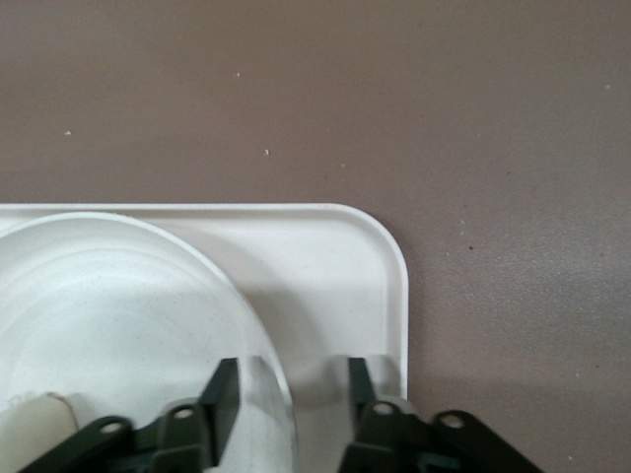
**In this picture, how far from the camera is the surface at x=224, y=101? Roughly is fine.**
Roughly 20 centimeters.

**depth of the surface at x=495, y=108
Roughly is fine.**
Roughly 18 centimeters.

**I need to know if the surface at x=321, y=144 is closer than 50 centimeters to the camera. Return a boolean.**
True

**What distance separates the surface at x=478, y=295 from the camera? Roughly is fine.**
Roughly 16 centimeters.

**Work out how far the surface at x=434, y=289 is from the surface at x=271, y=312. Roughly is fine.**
Roughly 7 centimeters.

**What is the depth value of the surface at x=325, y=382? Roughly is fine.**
Roughly 16 centimeters.

